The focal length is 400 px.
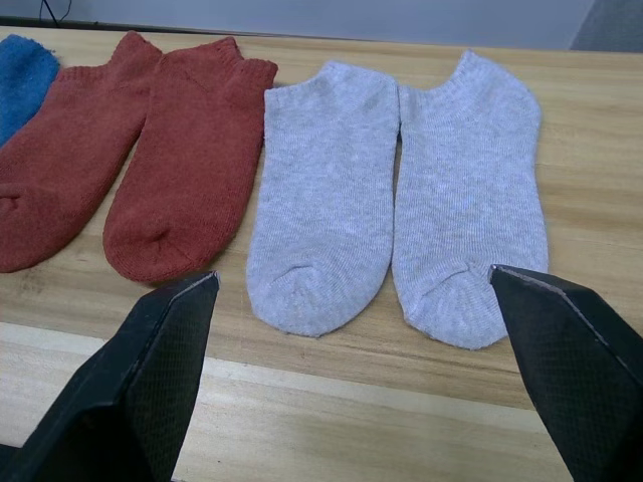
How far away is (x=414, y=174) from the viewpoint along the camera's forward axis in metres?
0.228

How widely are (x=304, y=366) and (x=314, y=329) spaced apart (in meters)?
0.017

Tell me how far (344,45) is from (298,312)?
0.692 feet

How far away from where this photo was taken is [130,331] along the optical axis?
0.067m

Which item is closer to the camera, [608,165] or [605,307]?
[605,307]

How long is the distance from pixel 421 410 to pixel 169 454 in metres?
0.131

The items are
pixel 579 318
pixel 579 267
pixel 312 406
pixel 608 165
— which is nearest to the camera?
pixel 579 318

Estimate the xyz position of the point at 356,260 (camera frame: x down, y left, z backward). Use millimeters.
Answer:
(12, -17, -201)

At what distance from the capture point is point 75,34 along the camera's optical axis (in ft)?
1.012

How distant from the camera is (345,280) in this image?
19.6 centimetres

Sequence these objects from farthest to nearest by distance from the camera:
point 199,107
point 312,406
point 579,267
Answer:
point 199,107, point 579,267, point 312,406

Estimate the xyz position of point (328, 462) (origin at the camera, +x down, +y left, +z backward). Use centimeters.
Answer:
(9.6, -0.3, -16.6)

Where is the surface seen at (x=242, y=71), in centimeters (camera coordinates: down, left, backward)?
(-11.6, 5.5, -27.4)

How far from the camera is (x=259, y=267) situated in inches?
8.03

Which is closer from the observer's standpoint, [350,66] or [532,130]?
[532,130]

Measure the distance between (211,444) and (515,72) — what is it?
0.288m

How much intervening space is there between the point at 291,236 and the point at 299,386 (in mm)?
76

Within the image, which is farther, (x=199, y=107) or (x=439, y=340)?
(x=199, y=107)

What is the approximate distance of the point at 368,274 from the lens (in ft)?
0.648

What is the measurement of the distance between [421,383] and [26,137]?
28.6cm

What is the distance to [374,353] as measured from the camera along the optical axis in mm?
184

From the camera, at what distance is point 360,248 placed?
0.671 ft

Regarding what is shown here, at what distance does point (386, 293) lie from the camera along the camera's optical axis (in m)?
0.196
